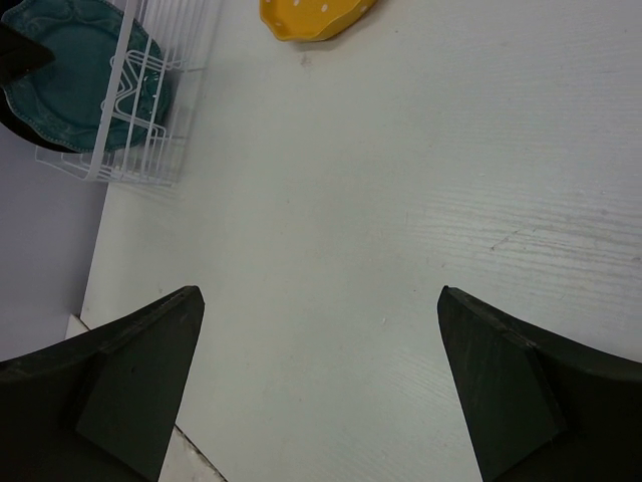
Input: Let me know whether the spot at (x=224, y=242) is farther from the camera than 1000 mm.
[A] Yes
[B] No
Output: [B] No
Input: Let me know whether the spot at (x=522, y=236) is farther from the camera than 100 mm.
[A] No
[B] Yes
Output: [B] Yes
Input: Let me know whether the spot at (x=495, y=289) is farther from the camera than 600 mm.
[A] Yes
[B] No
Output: [B] No
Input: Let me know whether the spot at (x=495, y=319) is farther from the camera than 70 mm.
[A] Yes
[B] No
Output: [A] Yes
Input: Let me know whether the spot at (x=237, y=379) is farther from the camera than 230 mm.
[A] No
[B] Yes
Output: [B] Yes
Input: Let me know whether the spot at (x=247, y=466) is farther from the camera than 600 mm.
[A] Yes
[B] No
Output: [B] No
